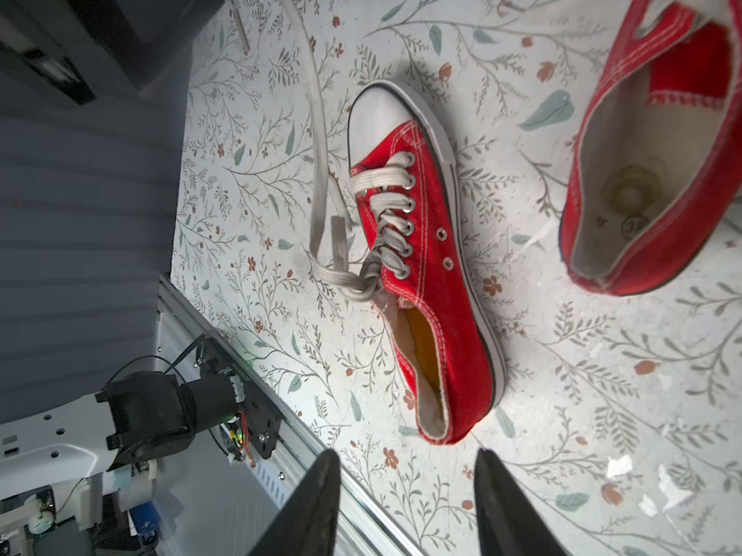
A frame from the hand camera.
[request] Does the robot need to move its hand up or down, as its camera sees things, to point at the empty shoe at pixel x=663, y=151? Answer in a sentence.
[reply] That's a move up.
[request] Does the end effector have to travel left to line up with the empty shoe at pixel x=663, y=151? Return a boolean.
[reply] false
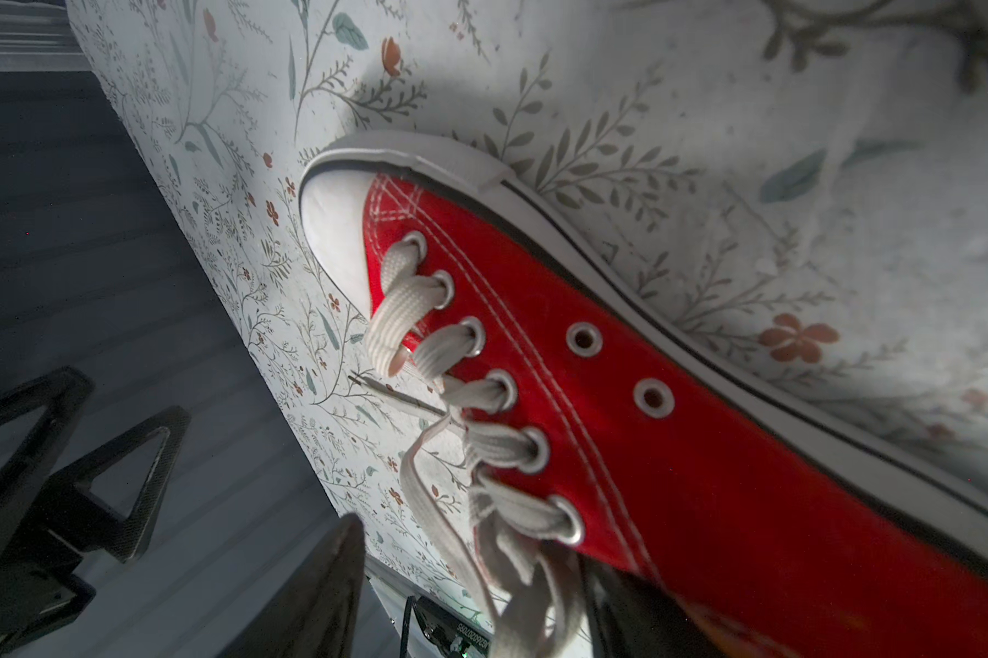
[request] Does the robot need to move its hand up or down, as its camera sees things, to point at the shoe at pixel x=678, y=457? Answer in a sentence.
[reply] That's a move up.
[request] Does the end effector have to travel left to line up with the shoe at pixel x=678, y=457? Return a boolean.
[reply] false
